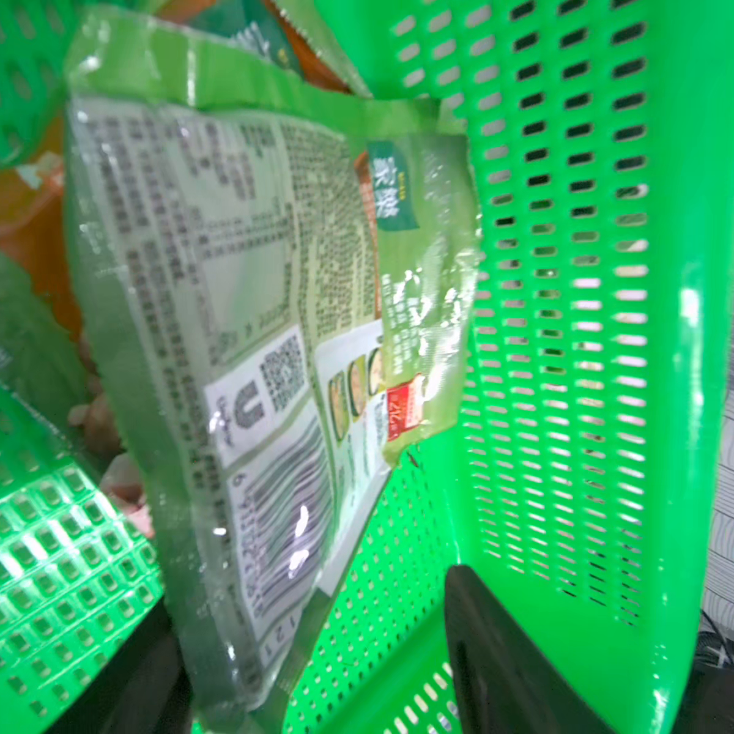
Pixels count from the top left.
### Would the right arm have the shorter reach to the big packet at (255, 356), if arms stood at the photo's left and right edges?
No

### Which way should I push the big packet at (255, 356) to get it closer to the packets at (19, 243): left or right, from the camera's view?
Left

